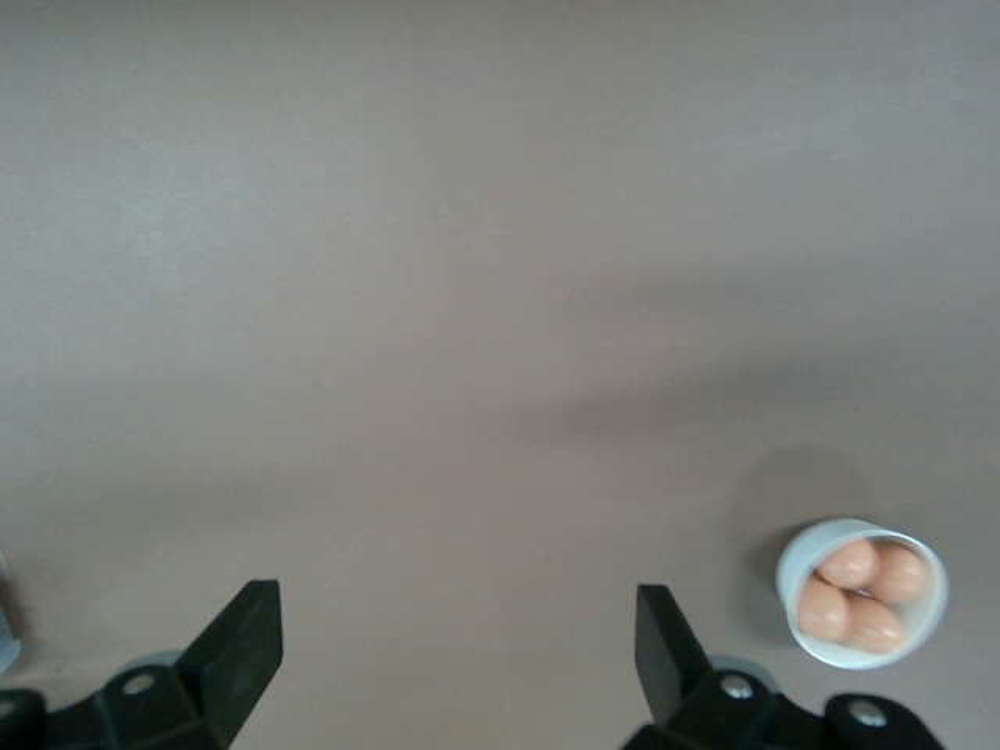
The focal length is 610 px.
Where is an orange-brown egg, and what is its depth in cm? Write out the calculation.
Location: (877, 632)
Opposite edges: (850, 622), (901, 626)
Span in the image = √((901 - 850)² + (626 - 622)²) = 51 px
True span ≈ 4.0 cm
Depth = focal length × true span / span in the image = 610 × 4.0 / 51 = 47.8 cm
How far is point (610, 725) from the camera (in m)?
0.53
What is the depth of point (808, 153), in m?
0.42
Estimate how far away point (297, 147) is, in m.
0.41
